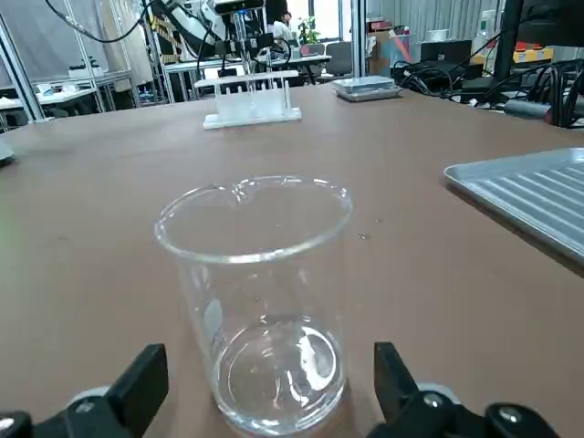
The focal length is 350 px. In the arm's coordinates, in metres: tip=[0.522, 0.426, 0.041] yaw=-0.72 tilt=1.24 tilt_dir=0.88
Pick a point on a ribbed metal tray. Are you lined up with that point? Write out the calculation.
Ribbed metal tray: pixel (536, 189)
Going straight down, the gripper lands at: (280, 389)
Gap right in the picture ≈ 0.246 m
Gap up in the picture ≈ 0.211 m
Picture right, in the arm's axes = (cos(yaw), sin(yaw)) = (cos(-0.72), sin(-0.72)) = (0.752, -0.659)
Picture up, in the arm's axes = (-sin(yaw), cos(yaw)) = (0.659, 0.752)
Move = gap right × picture right + gap up × picture up = 0.246 × (0.752, -0.659) + 0.211 × (0.659, 0.752) = (0.324, -0.003) m
Goal = tip + move = (0.522, 0.426) + (0.324, -0.003) = (0.846, 0.423) m
Distance to move = √(0.324² + (-0.003)²) = 0.324 m
Lined up (within 0.02 m)? 0.324 ≥ 0.02, so no
